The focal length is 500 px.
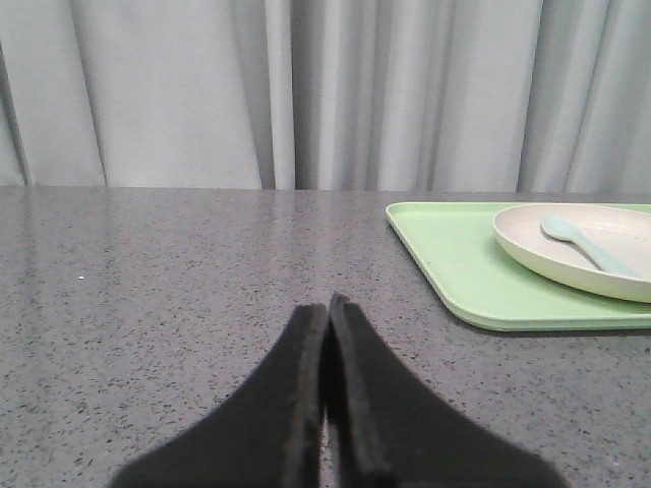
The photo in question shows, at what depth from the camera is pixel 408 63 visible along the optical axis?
603mm

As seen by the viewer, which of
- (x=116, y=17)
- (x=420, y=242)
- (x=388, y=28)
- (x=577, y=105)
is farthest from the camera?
(x=577, y=105)

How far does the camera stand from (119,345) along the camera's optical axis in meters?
0.297

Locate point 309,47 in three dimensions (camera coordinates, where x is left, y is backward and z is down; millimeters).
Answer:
(20, -602, -210)

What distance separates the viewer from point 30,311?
1.087 feet

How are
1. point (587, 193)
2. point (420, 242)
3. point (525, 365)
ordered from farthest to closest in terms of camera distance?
point (587, 193)
point (420, 242)
point (525, 365)

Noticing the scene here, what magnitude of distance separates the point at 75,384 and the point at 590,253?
40.6 cm

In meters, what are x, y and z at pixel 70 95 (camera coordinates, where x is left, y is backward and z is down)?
(0.294, -0.578, -0.145)

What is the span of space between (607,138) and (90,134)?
656 mm

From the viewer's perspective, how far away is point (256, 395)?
7.4 centimetres

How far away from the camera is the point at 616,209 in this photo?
509 mm

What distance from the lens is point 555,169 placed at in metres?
0.677

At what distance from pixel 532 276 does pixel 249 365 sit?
9.76 inches

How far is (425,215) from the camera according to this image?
0.558m

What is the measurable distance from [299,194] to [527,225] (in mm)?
273

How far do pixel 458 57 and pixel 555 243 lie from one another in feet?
0.886

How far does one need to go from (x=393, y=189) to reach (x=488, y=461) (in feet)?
2.028

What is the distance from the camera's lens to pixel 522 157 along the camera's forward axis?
683 millimetres

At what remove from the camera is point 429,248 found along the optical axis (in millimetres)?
459

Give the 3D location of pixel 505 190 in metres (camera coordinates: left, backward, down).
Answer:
(-0.245, -0.686, -0.042)

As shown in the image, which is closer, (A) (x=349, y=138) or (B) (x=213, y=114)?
(B) (x=213, y=114)

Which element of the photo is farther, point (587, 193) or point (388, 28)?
point (587, 193)

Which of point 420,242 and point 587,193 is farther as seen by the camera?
point 587,193
